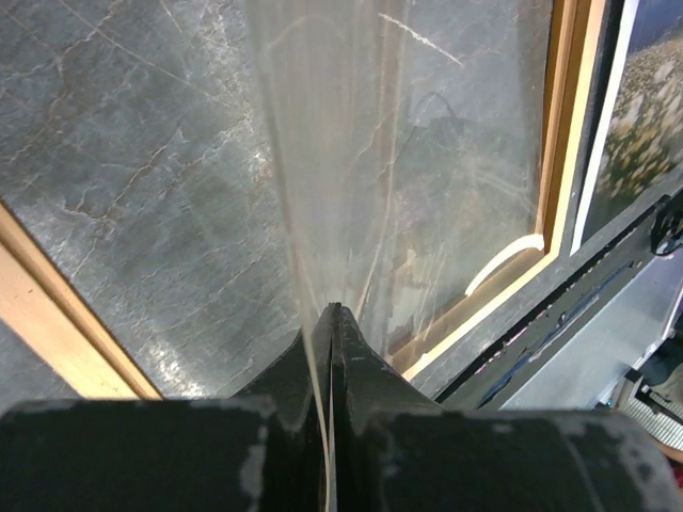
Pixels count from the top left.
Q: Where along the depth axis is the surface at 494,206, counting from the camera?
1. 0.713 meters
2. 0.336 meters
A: 2
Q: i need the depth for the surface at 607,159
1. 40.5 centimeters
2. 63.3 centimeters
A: 1
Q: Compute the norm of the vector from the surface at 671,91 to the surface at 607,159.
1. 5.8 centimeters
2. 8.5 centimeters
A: 2
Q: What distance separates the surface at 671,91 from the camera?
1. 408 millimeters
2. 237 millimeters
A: 1
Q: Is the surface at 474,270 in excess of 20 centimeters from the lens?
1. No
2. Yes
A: 2
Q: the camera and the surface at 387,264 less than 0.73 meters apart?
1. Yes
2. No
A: 1
